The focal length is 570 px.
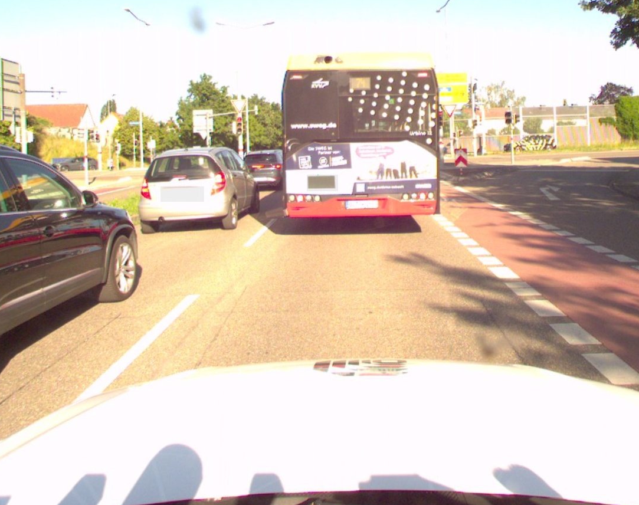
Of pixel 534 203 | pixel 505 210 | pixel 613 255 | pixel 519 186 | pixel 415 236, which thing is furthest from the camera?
pixel 519 186

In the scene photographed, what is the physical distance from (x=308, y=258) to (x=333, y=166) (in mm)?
1867

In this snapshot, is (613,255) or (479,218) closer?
(613,255)

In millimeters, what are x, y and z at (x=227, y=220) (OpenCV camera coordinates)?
(-1693, -624, 10994)

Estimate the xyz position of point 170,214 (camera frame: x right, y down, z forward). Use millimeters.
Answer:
(-2681, -717, 10690)

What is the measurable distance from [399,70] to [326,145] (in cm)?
167

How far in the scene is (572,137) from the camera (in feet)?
203

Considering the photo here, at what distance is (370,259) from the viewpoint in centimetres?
754

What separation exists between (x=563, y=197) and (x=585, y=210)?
10.3 ft

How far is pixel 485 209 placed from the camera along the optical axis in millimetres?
12907

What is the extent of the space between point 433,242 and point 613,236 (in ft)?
9.52

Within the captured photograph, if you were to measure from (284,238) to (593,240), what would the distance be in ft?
16.0

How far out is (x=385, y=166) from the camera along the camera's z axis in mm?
9001

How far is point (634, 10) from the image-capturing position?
37.3 ft

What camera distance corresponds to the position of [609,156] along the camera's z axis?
3517 cm

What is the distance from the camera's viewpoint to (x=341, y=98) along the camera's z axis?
888cm

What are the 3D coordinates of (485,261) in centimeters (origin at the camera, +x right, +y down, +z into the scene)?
(215, 11, 738)

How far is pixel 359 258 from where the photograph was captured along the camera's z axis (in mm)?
7739

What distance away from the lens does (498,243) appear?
8.50 m

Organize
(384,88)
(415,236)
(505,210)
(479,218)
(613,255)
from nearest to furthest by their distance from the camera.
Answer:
(613,255) → (384,88) → (415,236) → (479,218) → (505,210)

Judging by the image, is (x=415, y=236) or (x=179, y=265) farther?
(x=415, y=236)

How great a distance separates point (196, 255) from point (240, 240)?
118cm

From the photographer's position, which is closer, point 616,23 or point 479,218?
point 479,218
